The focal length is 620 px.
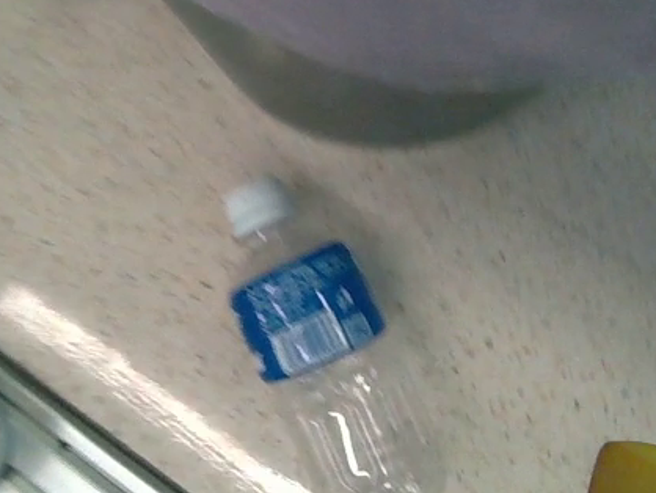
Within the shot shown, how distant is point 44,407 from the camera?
0.33 meters

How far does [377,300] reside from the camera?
320 mm

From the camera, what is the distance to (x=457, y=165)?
322 mm

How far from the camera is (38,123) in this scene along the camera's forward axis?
0.34 metres

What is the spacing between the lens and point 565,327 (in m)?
0.31

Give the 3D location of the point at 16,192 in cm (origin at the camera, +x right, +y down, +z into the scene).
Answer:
(-17.9, -3.1, 33.8)

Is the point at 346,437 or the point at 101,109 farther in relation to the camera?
the point at 101,109

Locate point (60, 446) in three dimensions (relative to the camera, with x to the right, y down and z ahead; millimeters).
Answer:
(-147, 110, 325)

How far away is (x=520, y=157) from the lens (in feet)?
1.05

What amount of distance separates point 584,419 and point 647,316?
0.193ft

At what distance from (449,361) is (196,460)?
14.1 centimetres

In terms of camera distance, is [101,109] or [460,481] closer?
[460,481]

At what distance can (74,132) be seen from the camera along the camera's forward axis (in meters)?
0.34

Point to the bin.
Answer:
(397,69)

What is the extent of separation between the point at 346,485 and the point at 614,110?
227 mm

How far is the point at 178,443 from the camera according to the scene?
320 millimetres

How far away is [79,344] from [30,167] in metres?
0.11
